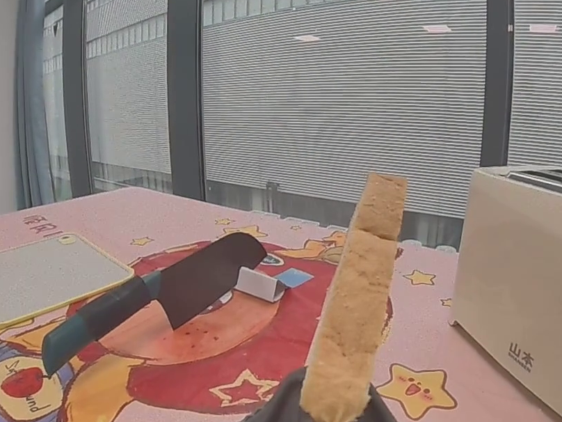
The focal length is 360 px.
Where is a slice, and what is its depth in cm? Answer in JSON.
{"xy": [356, 308], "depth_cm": 8.3}
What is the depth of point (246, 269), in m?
0.404
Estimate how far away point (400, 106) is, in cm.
128.8
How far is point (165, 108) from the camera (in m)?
1.917
